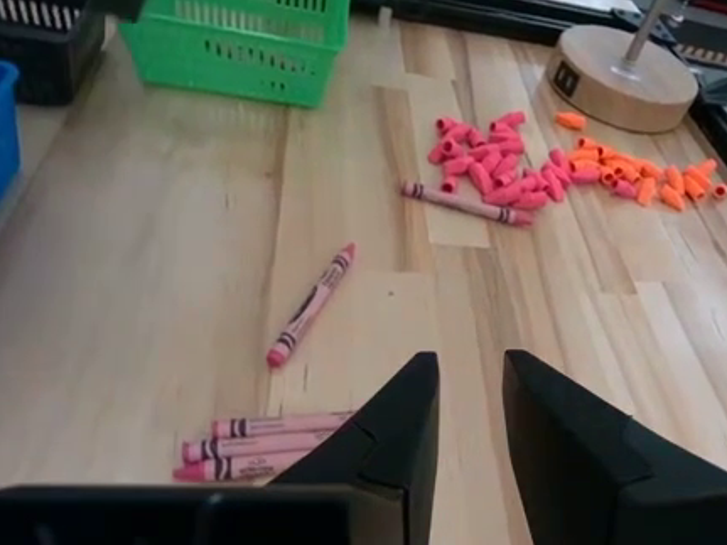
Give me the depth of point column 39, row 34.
It's about 33.7 centimeters away.
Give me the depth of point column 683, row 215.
It's about 40.2 centimeters away.
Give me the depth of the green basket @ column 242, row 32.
It's about 37.2 centimeters away.
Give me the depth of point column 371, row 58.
It's about 48.4 centimeters away.
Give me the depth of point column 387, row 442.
It's about 6.7 centimeters away.
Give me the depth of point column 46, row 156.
It's about 34.6 centimeters away.
